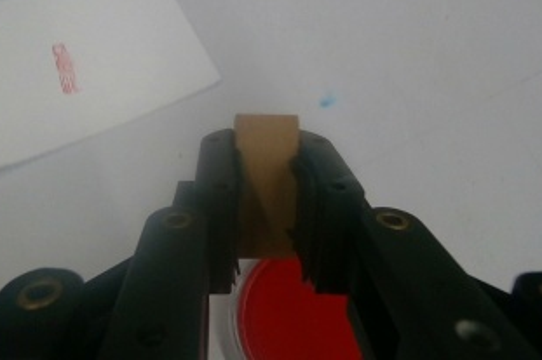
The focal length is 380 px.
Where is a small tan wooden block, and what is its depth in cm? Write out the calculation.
Location: (265, 133)
Opposite edges: (267, 115), (267, 256)
Apparent span = 256 - 115 = 141 px
Physical span: about 3.6 cm
Distance = focal length * physical span / apparent span = 380 * 3.6 / 141 = 9.7 cm
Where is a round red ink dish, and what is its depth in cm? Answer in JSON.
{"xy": [291, 320], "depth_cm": 18.7}
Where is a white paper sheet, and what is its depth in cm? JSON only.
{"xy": [51, 63], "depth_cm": 21.8}
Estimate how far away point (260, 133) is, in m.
0.09
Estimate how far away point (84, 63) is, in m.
0.22
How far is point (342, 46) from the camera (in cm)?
25.9
